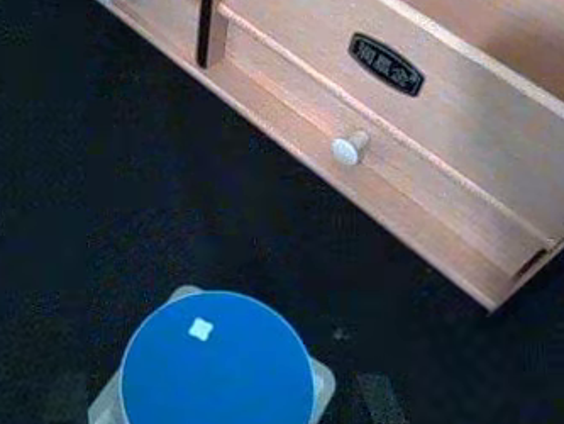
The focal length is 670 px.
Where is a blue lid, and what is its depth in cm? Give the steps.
Pixel: (215, 375)
Opposite edges: (121, 389), (314, 389)
Span in the image = 314 - 121 = 193 px
Actual span ~ 5.1 cm
Distance = focal length * actual span / span in the image = 670 * 5.1 / 193 = 17.7 cm
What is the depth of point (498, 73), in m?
0.201
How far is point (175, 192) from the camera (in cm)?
27.9
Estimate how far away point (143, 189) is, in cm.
28.0
